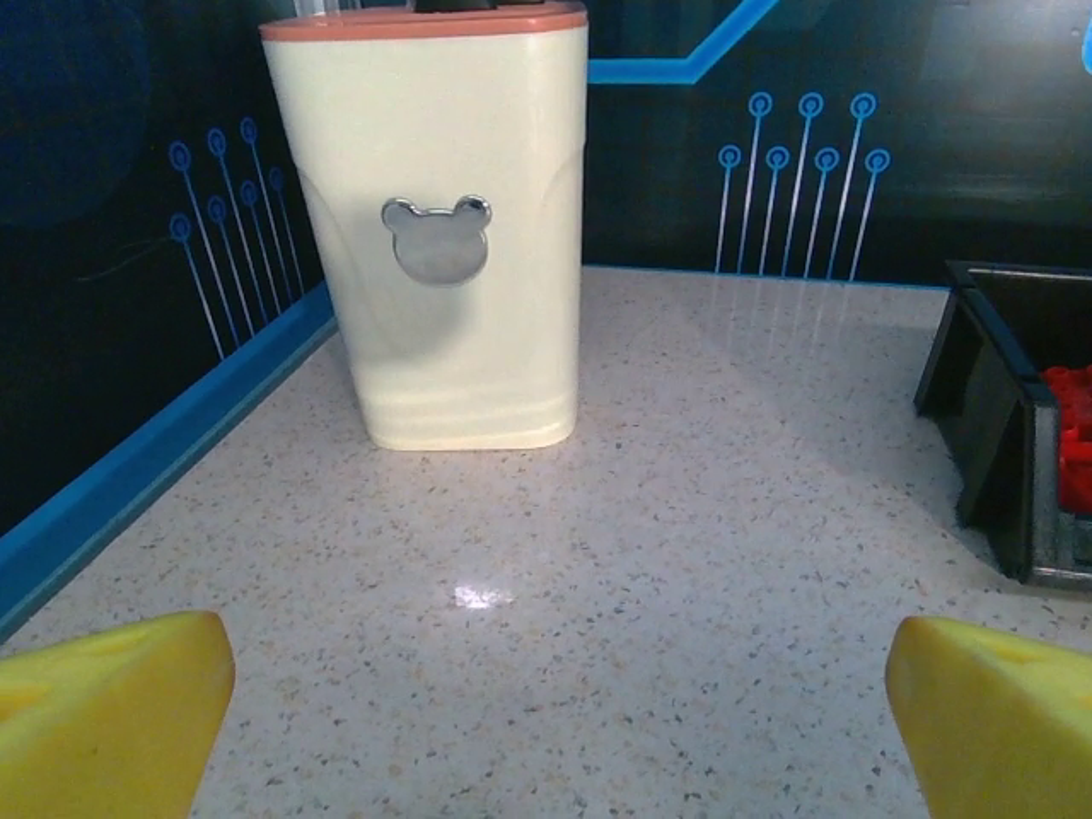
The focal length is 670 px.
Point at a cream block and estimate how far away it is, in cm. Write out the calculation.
Position in the image: (512, 340)
Edge pixels: (313, 226), (580, 226)
Apparent size = 580 - 313 = 267 px
Physical size: about 11.9 cm
Depth = focal length * physical size / apparent size = 670 * 11.9 / 267 = 29.9 cm
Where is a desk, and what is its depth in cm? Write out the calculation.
Position in the image: (683, 512)
Edge pixels: (113, 543), (985, 543)
Apparent size = 985 - 113 = 872 px
Physical size: about 39.9 cm
Depth = focal length * physical size / apparent size = 670 * 39.9 / 872 = 30.7 cm
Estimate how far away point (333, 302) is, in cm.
31.9
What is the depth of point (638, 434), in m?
0.369
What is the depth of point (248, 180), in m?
0.477
